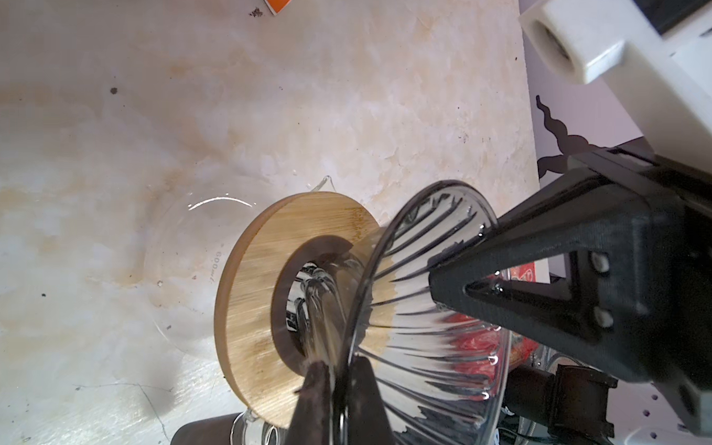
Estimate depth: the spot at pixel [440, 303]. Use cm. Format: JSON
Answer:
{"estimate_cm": 16.3}
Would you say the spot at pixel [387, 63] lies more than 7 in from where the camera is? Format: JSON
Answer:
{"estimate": true}
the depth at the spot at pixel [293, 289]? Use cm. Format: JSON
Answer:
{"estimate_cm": 15.8}
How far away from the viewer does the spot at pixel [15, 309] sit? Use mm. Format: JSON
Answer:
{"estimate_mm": 179}
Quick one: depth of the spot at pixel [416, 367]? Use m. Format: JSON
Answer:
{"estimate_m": 0.168}
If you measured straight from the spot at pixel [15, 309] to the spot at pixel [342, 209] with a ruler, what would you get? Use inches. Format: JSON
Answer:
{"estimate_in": 7.1}
